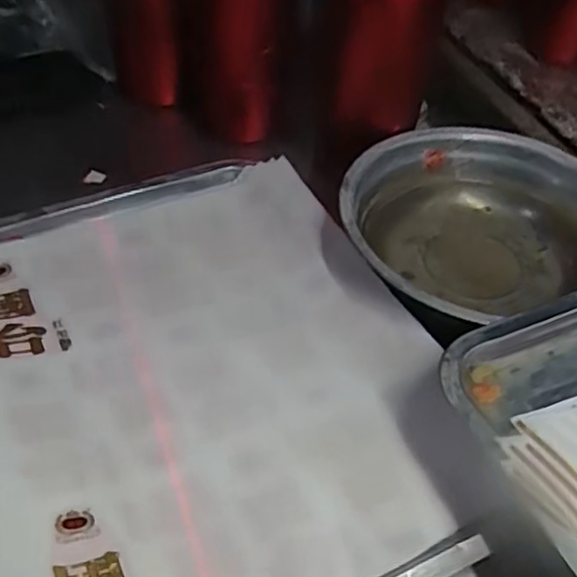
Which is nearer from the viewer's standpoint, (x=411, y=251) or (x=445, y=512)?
(x=445, y=512)

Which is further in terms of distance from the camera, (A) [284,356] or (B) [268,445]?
(A) [284,356]

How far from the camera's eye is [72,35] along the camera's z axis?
2.209 ft

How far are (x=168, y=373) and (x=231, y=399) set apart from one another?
1.66 inches

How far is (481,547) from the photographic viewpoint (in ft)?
1.022

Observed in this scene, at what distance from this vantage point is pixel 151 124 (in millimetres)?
601

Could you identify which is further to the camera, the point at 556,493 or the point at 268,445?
the point at 268,445

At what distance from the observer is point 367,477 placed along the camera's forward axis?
34.9 centimetres

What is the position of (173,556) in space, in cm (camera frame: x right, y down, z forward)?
(-5.7, 13.2, 31.0)

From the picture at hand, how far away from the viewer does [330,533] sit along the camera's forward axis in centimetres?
32.5

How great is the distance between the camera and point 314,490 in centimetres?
34.2

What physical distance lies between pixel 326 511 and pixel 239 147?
323 millimetres

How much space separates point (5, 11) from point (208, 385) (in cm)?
39.5

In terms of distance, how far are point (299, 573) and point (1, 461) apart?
0.162m

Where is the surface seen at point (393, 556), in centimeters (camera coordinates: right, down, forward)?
(5.2, 13.4, 31.7)

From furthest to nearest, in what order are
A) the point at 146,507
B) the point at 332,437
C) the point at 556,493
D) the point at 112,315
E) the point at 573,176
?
the point at 573,176 > the point at 112,315 > the point at 332,437 > the point at 146,507 > the point at 556,493

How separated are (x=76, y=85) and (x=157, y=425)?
0.357 meters

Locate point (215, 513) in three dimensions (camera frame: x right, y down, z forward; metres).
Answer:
(-0.038, 0.116, 0.327)

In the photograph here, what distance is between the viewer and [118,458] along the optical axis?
0.345m

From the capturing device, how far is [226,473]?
344 millimetres

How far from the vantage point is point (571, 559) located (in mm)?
267

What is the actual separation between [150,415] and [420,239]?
0.247 meters

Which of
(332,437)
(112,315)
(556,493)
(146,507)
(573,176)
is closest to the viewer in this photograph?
(556,493)
